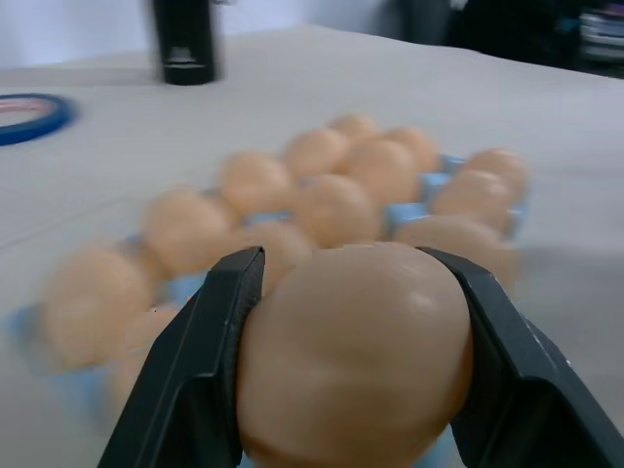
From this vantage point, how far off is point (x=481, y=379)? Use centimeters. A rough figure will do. 7
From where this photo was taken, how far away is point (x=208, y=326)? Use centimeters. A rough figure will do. 7
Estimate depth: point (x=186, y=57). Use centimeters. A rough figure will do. 44
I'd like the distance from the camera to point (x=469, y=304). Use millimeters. 71
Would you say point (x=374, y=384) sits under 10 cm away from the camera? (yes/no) Yes
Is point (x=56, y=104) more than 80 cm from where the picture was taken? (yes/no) No
